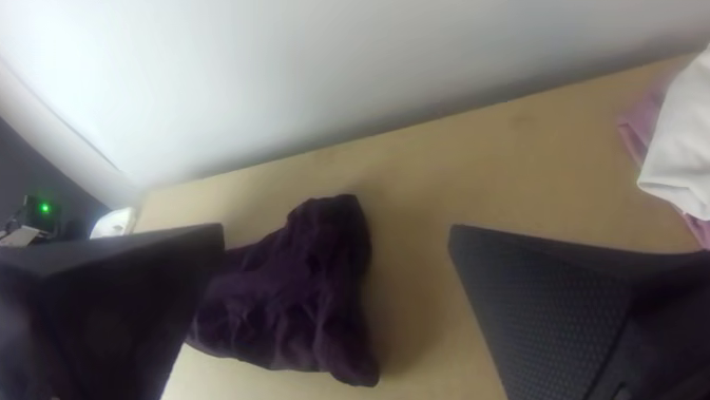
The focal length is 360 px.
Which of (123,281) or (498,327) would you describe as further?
(498,327)

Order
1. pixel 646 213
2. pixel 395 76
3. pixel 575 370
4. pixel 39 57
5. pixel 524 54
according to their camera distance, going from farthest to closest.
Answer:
pixel 39 57 > pixel 395 76 > pixel 524 54 > pixel 646 213 > pixel 575 370

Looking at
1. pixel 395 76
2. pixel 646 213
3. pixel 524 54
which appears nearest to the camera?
pixel 646 213

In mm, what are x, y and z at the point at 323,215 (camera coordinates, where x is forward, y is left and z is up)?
(436, 38, -19)

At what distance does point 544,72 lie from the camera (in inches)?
20.02

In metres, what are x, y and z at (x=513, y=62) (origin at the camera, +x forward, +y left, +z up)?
(0.508, -0.256, 0.209)

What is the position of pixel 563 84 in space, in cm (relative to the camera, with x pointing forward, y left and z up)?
(51.8, -35.8, 18.0)

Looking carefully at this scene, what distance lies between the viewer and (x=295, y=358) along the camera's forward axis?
377 mm

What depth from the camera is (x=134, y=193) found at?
125.3 cm

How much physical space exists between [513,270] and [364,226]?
0.37 m

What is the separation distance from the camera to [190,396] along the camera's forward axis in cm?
44.4

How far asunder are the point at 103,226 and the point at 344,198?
975 millimetres

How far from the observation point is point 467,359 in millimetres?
313

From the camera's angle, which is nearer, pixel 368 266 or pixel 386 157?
pixel 368 266

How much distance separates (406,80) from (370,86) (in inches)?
2.55

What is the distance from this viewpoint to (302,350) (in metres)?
0.38

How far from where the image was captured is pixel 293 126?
2.394 feet

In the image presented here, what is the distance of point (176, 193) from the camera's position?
0.79 m

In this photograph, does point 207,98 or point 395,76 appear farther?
point 207,98

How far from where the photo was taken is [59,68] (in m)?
0.70

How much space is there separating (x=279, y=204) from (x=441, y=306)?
318mm

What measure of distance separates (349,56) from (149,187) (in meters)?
0.96

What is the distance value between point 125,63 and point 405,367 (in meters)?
0.80
